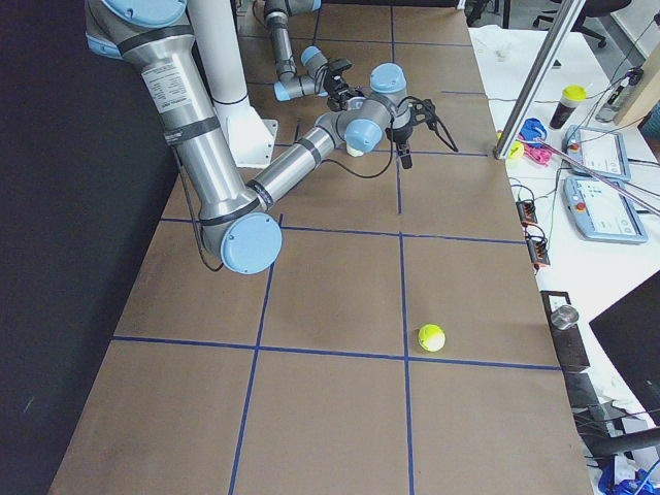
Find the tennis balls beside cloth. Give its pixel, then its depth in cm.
(516, 151), 155.1 cm
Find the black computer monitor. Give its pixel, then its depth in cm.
(629, 330), 88.4 cm
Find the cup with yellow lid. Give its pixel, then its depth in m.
(571, 95), 1.560 m
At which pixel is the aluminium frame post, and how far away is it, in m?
(562, 29), 1.042 m
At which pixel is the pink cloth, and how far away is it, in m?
(542, 156), 1.572 m
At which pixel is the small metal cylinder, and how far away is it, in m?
(563, 318), 1.077 m
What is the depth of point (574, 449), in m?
0.88
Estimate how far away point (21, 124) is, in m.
0.76
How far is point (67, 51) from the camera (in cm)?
86.8
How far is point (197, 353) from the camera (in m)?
1.01
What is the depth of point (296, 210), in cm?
129.8
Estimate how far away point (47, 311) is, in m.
0.91
